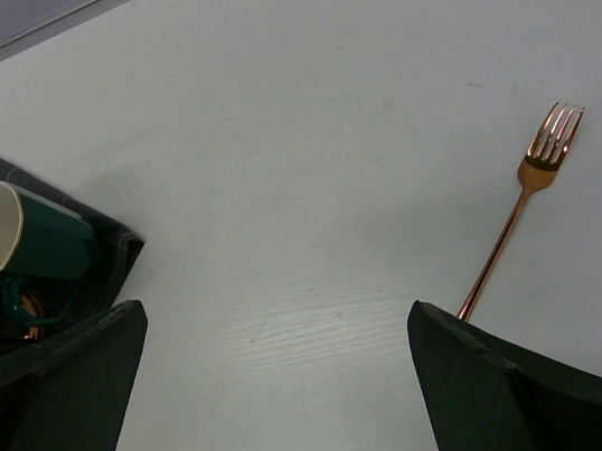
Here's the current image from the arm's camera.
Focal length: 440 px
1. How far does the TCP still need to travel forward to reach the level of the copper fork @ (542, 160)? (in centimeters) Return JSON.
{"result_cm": 16.3}
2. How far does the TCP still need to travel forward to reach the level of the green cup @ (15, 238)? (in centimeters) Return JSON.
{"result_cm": 14.5}
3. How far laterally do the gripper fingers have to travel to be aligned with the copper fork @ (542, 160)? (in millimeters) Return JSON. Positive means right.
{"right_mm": 184}
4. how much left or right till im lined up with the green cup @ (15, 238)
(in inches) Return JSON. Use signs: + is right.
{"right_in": -8.0}
